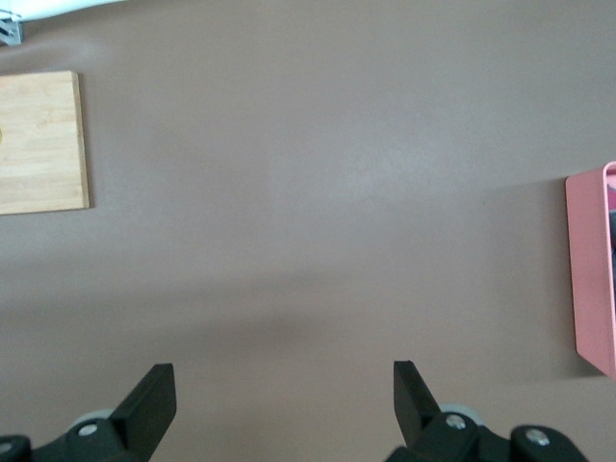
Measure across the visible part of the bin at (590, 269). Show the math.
Actual size ≈ 29.5 cm
Edge pixels: (590, 170), (590, 362)
Apparent size = 362 - 170 = 192 px
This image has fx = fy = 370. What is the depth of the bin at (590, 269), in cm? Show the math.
Distance from the camera = focal length · actual size / apparent size = 370 · 29.5 / 192 = 56.8 cm
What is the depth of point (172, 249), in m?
0.66
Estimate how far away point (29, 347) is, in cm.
68.1
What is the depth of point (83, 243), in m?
0.67
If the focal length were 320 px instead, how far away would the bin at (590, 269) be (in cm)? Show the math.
Distance from the camera = focal length · actual size / apparent size = 320 · 29.5 / 192 = 49.2 cm
